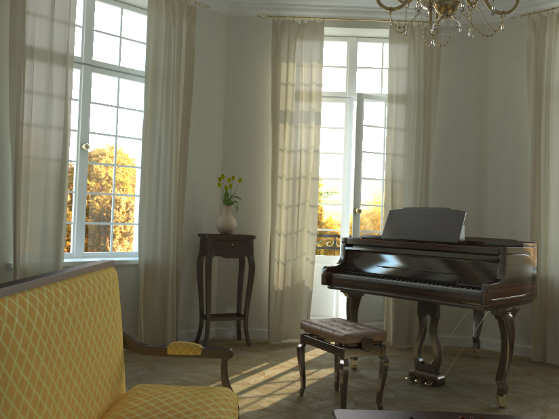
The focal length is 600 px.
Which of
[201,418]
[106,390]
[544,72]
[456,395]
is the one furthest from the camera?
[544,72]

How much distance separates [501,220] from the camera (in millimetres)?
6276

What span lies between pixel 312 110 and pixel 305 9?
111 cm

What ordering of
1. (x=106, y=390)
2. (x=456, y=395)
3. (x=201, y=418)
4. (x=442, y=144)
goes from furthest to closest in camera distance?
(x=442, y=144)
(x=456, y=395)
(x=106, y=390)
(x=201, y=418)

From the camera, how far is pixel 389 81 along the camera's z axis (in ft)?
20.7

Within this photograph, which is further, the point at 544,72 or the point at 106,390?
the point at 544,72

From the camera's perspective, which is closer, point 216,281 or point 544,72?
point 544,72

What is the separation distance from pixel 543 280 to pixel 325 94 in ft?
9.88

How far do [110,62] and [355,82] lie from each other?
2671mm

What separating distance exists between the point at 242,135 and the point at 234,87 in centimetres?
52

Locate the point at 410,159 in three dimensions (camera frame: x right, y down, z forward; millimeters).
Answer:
(1387, -527, 6328)

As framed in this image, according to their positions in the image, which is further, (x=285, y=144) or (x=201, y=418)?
(x=285, y=144)

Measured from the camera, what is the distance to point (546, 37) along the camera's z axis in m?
5.84

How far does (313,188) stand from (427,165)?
1.21 meters

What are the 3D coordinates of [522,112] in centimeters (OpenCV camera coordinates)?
(251, -100, 615)

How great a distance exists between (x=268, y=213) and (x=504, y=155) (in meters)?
2.56

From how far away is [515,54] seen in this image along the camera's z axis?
6229 millimetres

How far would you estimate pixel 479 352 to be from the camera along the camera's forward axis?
5.91 meters

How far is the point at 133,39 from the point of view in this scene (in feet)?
20.0

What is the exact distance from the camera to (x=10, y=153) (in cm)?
497

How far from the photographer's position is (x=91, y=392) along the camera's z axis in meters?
2.21

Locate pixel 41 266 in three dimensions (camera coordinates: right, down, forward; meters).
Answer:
(-1.95, 0.47, 4.96)

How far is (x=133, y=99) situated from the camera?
611cm
